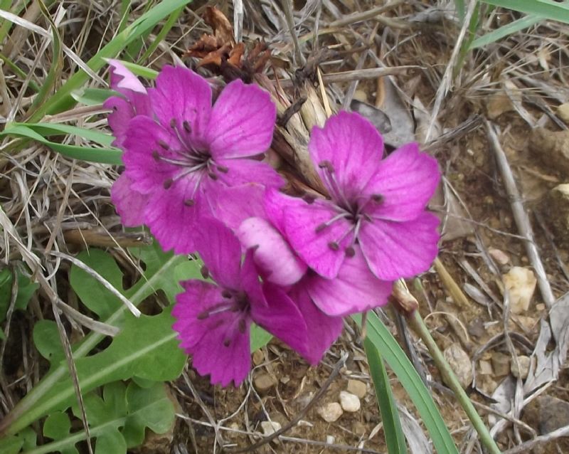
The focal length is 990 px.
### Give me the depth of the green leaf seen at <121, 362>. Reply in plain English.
Its depth is about 19.4 cm.

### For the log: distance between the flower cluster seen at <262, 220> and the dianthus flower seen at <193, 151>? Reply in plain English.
It's about 2.4 cm.

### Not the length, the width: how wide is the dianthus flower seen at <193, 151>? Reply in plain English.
Somewhere near 2.9 cm.

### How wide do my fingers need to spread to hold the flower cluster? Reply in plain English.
I'd estimate 4.7 cm.

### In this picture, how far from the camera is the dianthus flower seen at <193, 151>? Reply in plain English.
The dianthus flower seen at <193, 151> sits about 15.4 cm away.

